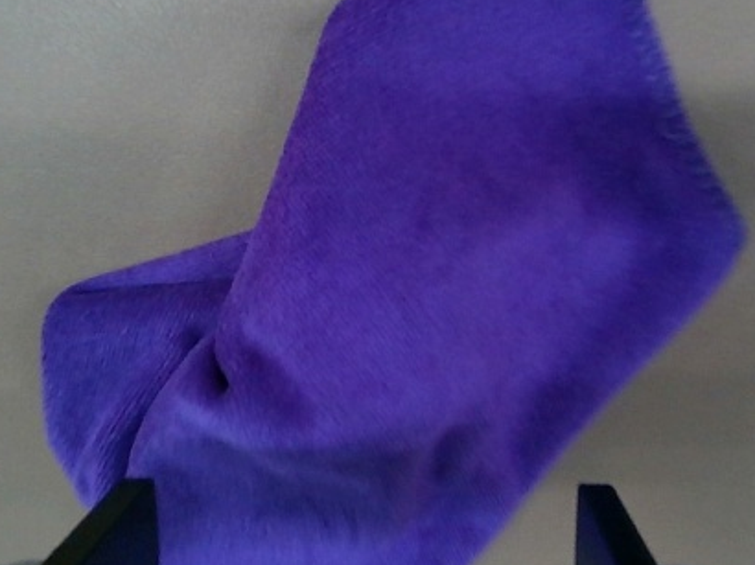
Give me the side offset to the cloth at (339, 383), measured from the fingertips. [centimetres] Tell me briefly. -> Roughly 0.8 centimetres left for the cloth at (339, 383).
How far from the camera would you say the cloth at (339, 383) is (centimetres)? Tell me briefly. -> Somewhere near 16.3 centimetres.
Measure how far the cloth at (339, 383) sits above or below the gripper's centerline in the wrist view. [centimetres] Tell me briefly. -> 2.7 centimetres up.
